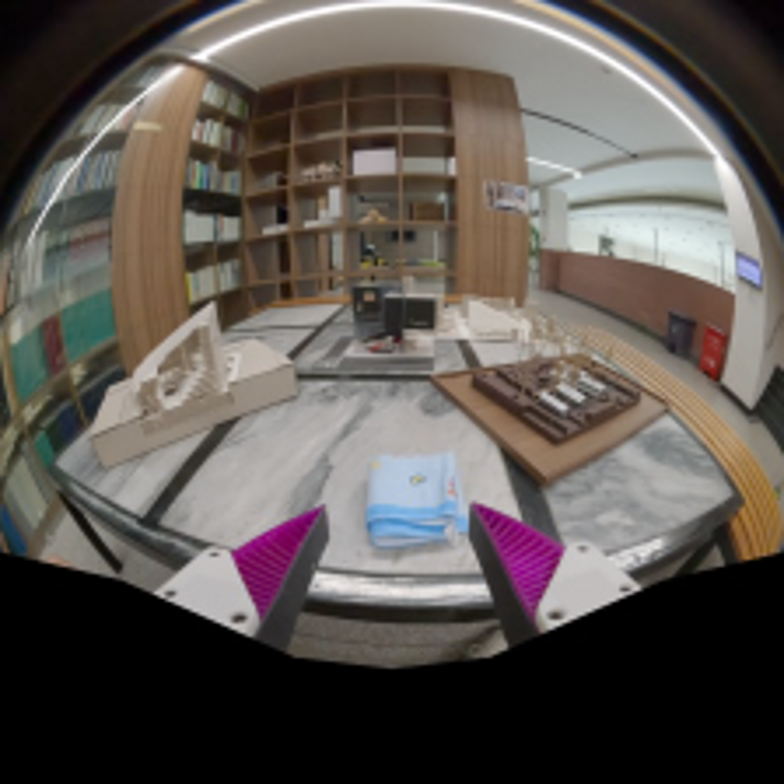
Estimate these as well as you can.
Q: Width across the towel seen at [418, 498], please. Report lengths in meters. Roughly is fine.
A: 0.12 m
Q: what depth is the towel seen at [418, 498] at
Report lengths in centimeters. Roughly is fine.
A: 40 cm
